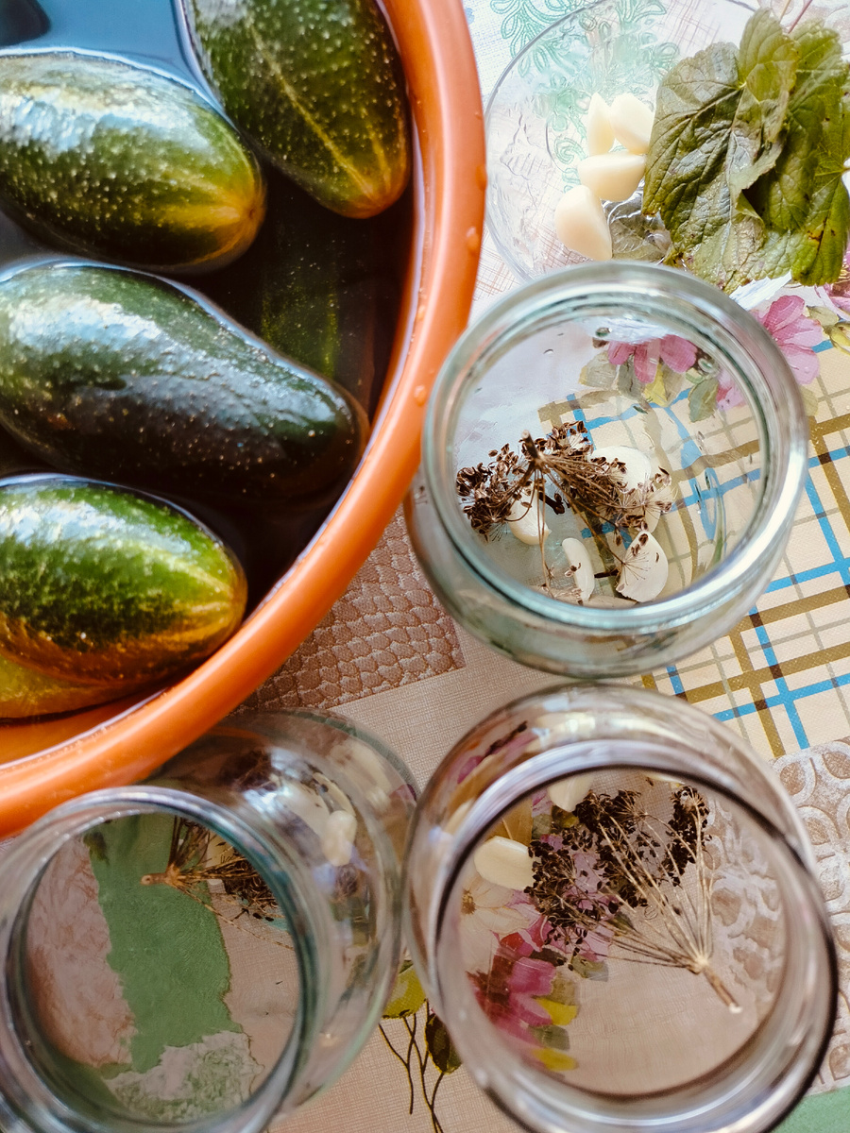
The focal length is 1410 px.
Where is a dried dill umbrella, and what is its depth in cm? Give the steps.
Location: (633, 884)
Endpoints: (565, 827), (739, 1006)
Span in pixels = sqrt((739 - 565)**2 + (1006 - 827)**2) = 250 px
Real span ~ 6.8 cm
Depth = focal length * real span / span in pixels = 1410 * 6.8 / 250 = 38.4 cm
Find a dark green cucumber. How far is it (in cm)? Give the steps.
Location: (319, 288)
Endpoints: (270, 172), (383, 379)
Span in pixels = sqrt((383 - 270)**2 + (379 - 172)**2) = 236 px
Real span ~ 6.4 cm
Depth = focal length * real span / span in pixels = 1410 * 6.4 / 236 = 38.2 cm
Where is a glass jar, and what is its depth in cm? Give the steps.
Location: (606, 469)
Endpoints: (511, 656), (705, 285)
Span in pixels = sqrt((705 - 511)**2 + (656 - 285)**2) = 419 px
Real span ~ 11.4 cm
Depth = focal length * real span / span in pixels = 1410 * 11.4 / 419 = 38.4 cm
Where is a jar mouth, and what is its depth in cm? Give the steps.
Location: (674, 315)
Endpoints: (443, 366), (800, 485)
Span in pixels = sqrt((800 - 443)**2 + (485 - 366)**2) = 376 px
Real span ~ 9.0 cm
Depth = focal length * real span / span in pixels = 1410 * 9.0 / 376 = 33.8 cm
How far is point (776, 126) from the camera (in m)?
0.371
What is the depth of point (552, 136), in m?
0.430
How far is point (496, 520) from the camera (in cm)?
39.5
